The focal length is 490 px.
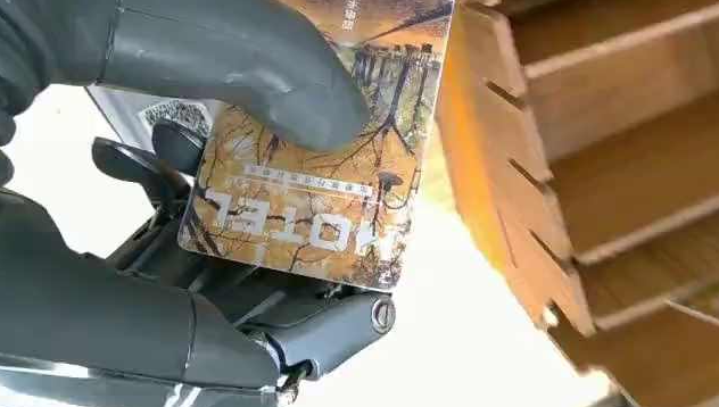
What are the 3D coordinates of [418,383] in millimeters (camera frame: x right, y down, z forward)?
(40, 125, 342)

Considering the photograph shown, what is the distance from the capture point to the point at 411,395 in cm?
34.6

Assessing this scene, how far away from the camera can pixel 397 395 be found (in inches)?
13.41

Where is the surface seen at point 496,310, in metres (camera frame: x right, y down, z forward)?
(0.092, 0.072, 0.333)

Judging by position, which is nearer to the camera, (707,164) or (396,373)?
(707,164)

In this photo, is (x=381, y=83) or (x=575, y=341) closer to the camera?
(x=381, y=83)

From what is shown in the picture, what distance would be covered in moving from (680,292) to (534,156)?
2.48 inches

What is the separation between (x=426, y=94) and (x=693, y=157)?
0.110 m

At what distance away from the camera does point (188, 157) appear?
13.5cm

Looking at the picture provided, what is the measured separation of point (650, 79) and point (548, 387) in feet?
0.904

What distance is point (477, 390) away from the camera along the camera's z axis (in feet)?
1.204

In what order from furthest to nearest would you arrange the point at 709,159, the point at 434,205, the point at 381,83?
the point at 434,205, the point at 709,159, the point at 381,83

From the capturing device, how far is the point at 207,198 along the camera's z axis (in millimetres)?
125

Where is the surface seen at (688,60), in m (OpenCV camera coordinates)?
(0.136, -0.059, 0.204)

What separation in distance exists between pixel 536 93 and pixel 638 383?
0.369 ft

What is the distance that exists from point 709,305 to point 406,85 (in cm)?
11.3

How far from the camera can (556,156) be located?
209mm

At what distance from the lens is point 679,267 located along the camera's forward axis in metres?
0.160

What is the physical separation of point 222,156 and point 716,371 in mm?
166

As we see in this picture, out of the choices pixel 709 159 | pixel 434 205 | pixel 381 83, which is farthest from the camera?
pixel 434 205

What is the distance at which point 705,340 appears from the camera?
0.547 ft

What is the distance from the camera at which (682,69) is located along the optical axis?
204 millimetres

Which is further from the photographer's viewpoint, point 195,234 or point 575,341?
point 575,341
